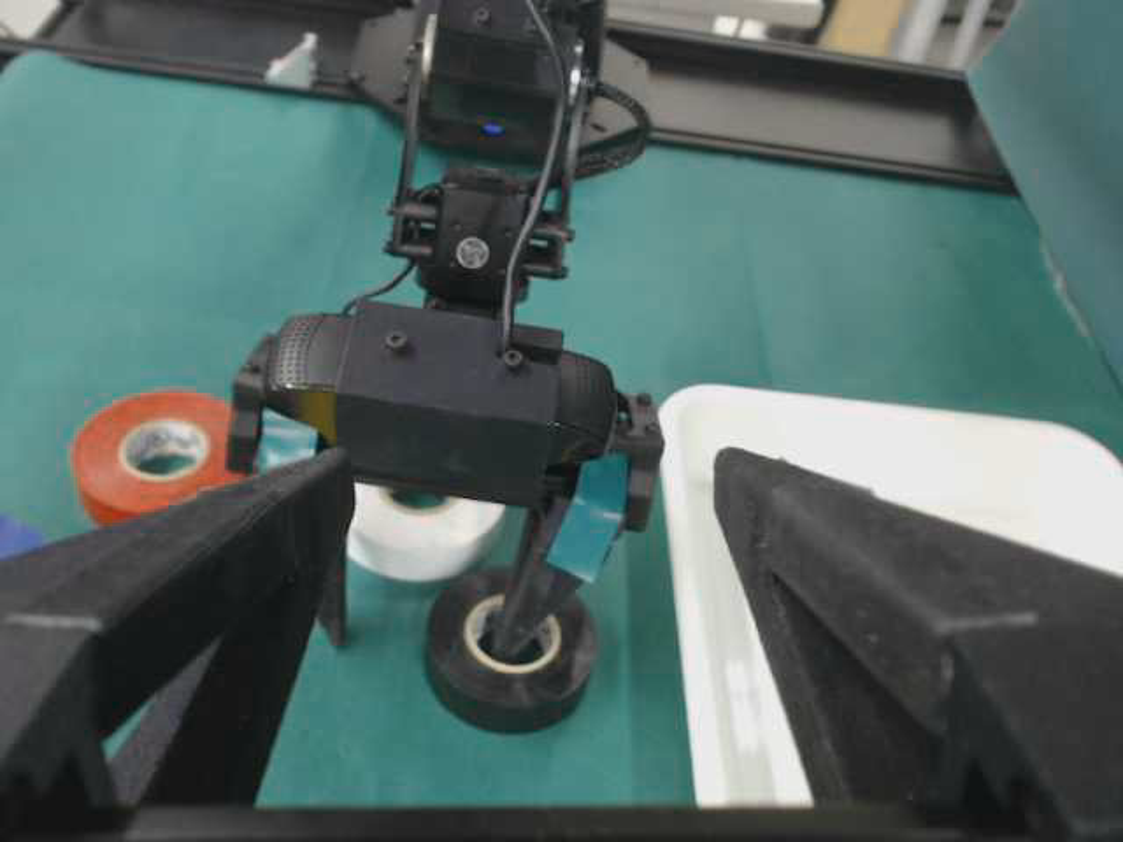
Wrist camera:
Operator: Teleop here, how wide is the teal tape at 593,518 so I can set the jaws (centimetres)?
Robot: 1.7 cm
